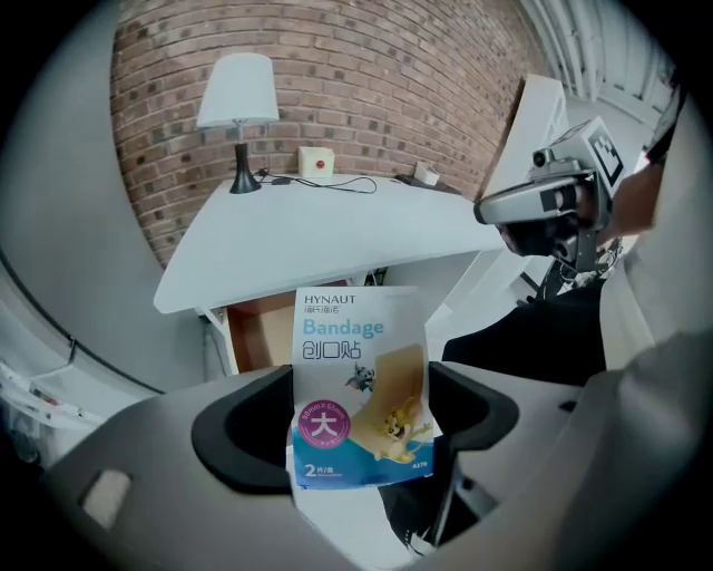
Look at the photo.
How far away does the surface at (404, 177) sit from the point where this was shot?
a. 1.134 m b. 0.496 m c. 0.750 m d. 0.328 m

c

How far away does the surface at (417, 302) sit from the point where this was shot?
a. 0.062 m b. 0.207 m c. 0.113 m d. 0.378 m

c

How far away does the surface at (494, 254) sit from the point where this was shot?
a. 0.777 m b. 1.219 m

a

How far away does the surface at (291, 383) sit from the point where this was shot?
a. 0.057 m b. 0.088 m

b

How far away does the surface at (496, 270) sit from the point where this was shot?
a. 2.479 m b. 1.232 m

b

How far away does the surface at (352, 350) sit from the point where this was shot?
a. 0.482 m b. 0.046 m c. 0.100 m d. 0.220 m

c

